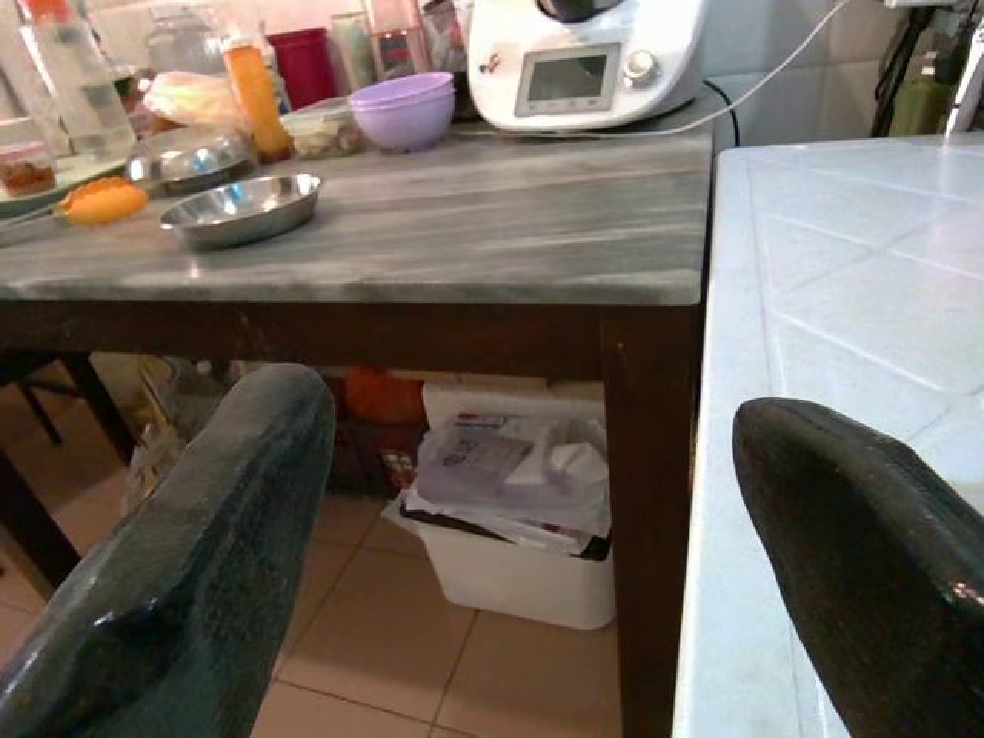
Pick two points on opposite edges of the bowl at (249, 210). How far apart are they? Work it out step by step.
Actual size ≈ 13.6 cm
Opposite edges: (171, 230), (317, 194)
Size in the image = sqrt((317 - 171)^2 + (230 - 194)^2) = 150 px
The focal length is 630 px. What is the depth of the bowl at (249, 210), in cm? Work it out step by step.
Depth = focal length * actual size / size in the image = 630 * 13.6 / 150 = 57.1 cm
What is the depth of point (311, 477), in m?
0.087
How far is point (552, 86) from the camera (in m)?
0.744
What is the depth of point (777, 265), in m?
0.392
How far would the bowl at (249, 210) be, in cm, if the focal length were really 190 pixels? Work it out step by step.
Depth = focal length * actual size / size in the image = 190 * 13.6 / 150 = 17.2 cm
